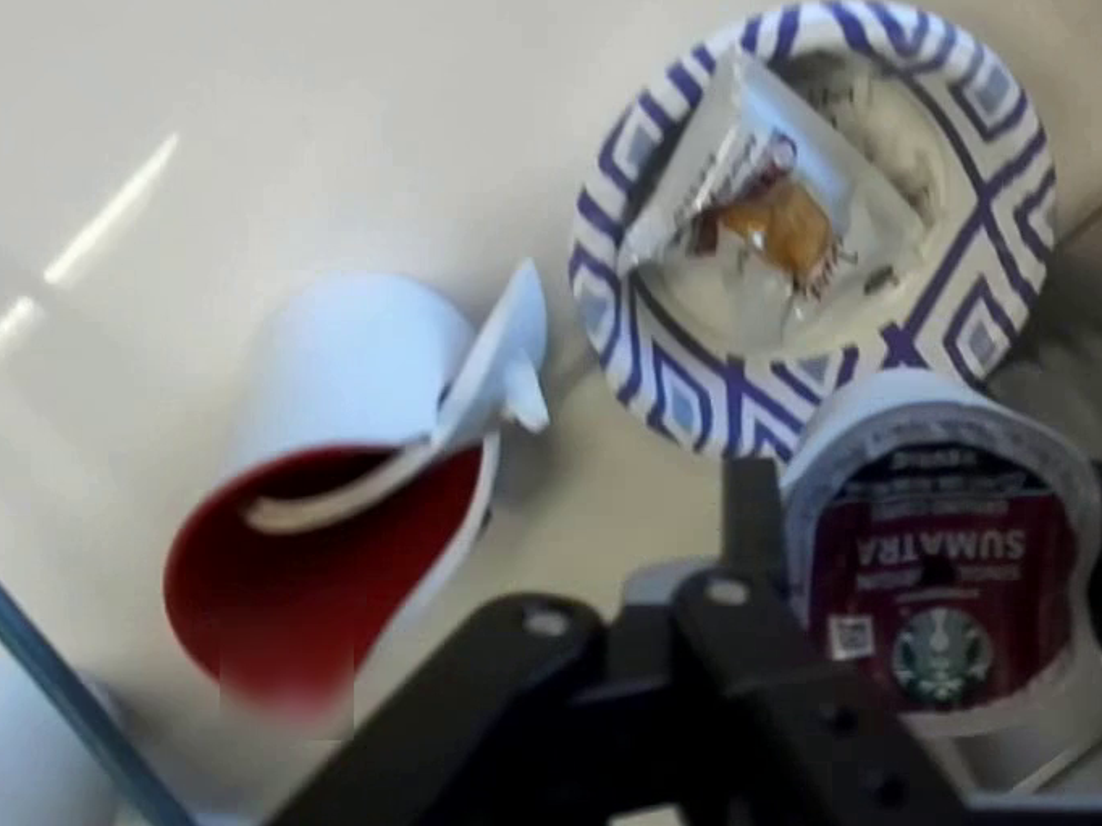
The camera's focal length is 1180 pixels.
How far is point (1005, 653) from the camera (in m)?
0.17
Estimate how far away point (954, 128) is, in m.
0.36
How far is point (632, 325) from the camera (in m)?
0.36
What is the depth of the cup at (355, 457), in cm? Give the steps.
Real size ≈ 12.6 cm
Edges: (222, 684), (448, 301)
Size in pixels = √((448 - 222)² + (684 - 301)²) = 445 px
Distance = focal length × real size / size in pixels = 1180 × 12.6 / 445 = 33.4 cm
